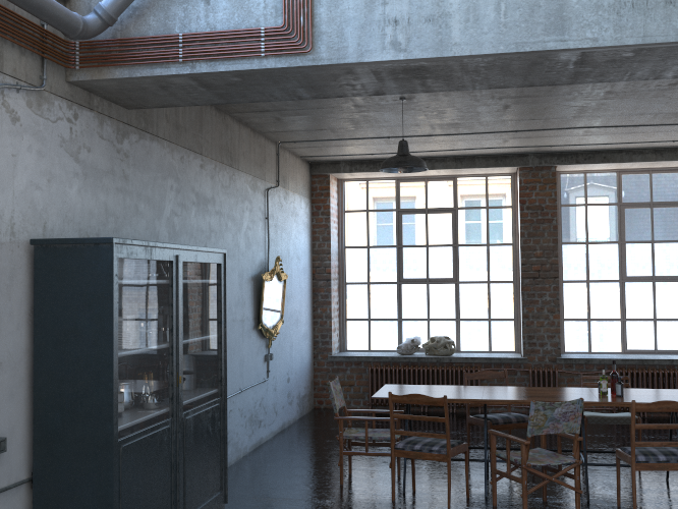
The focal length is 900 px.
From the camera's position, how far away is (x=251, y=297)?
10859 mm

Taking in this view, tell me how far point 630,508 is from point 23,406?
5.30m

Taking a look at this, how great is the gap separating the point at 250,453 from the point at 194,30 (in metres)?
5.95

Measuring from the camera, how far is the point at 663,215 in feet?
46.7

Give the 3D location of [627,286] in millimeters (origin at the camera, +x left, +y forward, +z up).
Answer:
(-4469, 14294, -493)

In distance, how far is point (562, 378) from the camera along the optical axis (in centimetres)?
1367

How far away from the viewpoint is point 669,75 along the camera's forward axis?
6440 millimetres

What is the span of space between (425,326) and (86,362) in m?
9.75

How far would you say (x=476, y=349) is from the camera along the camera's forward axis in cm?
1467

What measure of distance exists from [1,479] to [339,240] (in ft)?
32.8

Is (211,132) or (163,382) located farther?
(211,132)

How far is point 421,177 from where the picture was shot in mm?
14830

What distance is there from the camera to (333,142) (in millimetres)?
12279

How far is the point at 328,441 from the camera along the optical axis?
37.3 ft

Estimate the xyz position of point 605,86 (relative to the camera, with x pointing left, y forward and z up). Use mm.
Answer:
(-2611, 8991, 1658)

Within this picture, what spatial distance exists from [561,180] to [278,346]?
551cm

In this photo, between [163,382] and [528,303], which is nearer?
[163,382]

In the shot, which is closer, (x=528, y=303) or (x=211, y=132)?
(x=211, y=132)

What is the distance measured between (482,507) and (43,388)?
4.23 metres

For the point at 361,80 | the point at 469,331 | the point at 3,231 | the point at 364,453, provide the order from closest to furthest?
the point at 3,231, the point at 361,80, the point at 364,453, the point at 469,331

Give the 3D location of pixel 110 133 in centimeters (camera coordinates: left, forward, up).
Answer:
(178, 692, 94)

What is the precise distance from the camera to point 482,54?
570cm

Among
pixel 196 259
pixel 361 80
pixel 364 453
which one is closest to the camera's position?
pixel 361 80
